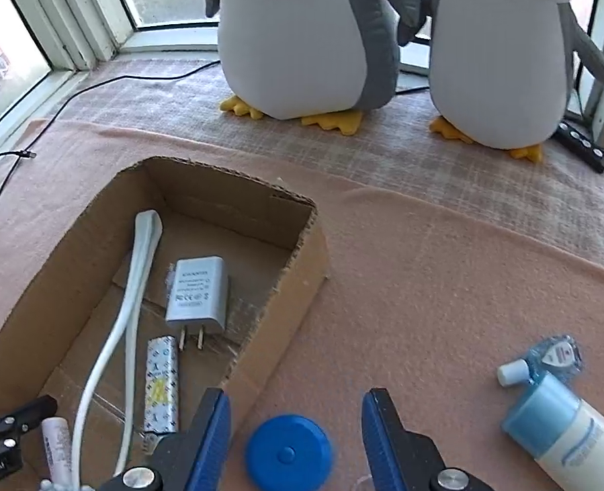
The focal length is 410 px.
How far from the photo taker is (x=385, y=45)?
12.70 inches

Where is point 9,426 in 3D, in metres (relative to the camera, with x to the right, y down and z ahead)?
(-0.185, 0.108, 0.194)

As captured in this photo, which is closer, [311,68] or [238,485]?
[238,485]

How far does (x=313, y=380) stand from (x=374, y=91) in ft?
0.818

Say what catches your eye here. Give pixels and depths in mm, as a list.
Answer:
- flat blue disc (288, 457): 207 mm
- pink tabletop (428, 297): 263 mm

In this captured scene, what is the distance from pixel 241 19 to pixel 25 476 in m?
0.411

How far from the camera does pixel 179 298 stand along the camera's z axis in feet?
0.835

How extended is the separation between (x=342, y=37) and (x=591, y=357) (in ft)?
0.987

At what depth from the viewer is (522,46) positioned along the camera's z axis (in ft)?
0.804

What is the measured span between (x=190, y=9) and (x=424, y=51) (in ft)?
1.104

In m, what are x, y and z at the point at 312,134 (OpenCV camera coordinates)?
(0.010, -0.104, 0.377)

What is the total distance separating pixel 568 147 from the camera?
1.063 ft

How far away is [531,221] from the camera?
0.938 ft

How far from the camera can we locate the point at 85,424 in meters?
0.240

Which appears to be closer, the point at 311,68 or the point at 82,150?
the point at 311,68

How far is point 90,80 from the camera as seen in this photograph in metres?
0.561

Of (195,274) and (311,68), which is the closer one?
(195,274)

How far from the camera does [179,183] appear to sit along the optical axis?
30.8 cm
